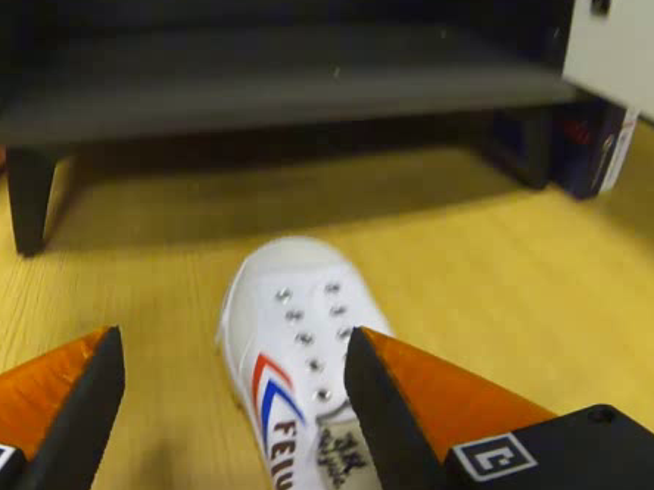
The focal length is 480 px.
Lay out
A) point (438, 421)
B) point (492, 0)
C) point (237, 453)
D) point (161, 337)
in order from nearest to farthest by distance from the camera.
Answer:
point (438, 421)
point (237, 453)
point (161, 337)
point (492, 0)

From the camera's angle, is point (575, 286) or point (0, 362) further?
point (575, 286)

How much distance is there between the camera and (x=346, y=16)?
0.491 meters

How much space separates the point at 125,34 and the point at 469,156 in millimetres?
376

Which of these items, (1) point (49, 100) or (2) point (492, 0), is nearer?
(1) point (49, 100)

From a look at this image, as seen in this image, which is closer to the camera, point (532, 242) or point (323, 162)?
point (532, 242)

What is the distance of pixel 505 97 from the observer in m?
0.314

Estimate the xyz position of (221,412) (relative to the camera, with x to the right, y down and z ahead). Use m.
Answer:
(-0.049, 0.103, 0.230)

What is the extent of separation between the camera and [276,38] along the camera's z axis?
0.385 metres

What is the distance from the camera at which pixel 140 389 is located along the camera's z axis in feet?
0.764

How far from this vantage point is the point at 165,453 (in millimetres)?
205

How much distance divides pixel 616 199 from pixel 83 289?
476 mm

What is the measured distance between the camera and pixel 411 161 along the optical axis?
448 millimetres

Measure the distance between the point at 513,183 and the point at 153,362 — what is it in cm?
35.5

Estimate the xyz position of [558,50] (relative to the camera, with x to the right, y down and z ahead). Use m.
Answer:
(0.213, -0.173, 0.345)

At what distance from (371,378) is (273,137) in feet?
1.220

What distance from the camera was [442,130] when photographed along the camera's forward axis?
1.656 ft

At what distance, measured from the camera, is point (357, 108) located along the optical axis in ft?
0.951

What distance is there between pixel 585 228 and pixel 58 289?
16.44 inches

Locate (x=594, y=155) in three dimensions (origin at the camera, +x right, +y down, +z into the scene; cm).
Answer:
(25.2, -7.5, 38.1)

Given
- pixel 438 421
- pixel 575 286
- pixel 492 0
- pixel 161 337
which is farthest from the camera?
pixel 492 0

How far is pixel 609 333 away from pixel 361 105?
0.252m

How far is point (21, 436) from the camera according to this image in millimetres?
84
